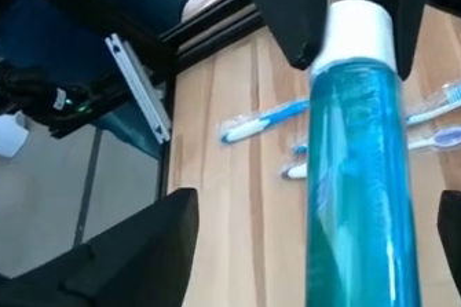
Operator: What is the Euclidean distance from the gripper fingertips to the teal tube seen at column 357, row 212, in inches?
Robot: 1.0
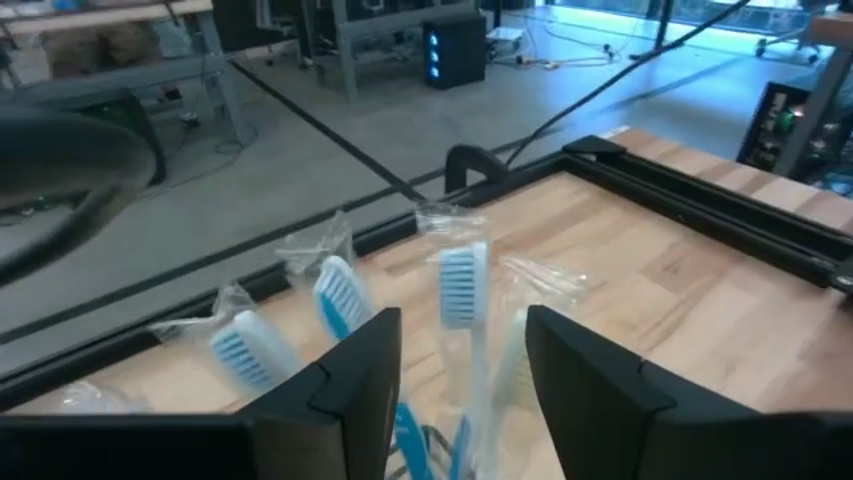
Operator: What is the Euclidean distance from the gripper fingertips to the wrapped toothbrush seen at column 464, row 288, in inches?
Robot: 1.4
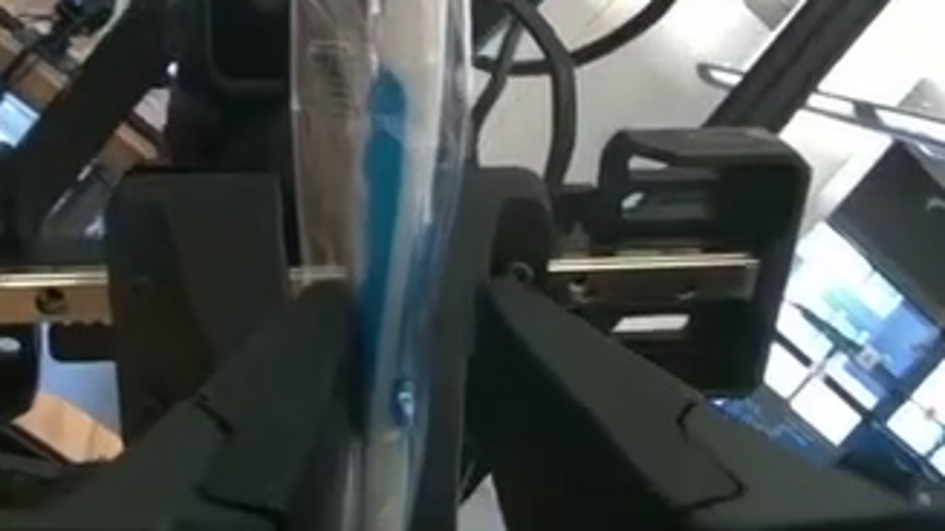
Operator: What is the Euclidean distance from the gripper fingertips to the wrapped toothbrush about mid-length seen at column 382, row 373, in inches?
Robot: 0.4
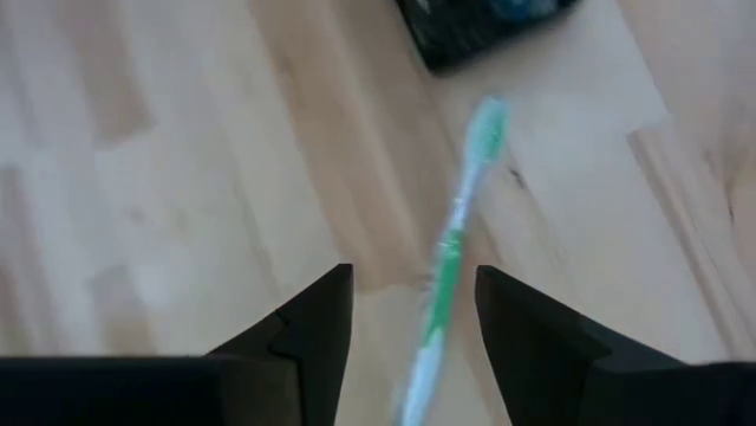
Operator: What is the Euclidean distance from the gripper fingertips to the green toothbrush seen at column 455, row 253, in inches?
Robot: 3.7
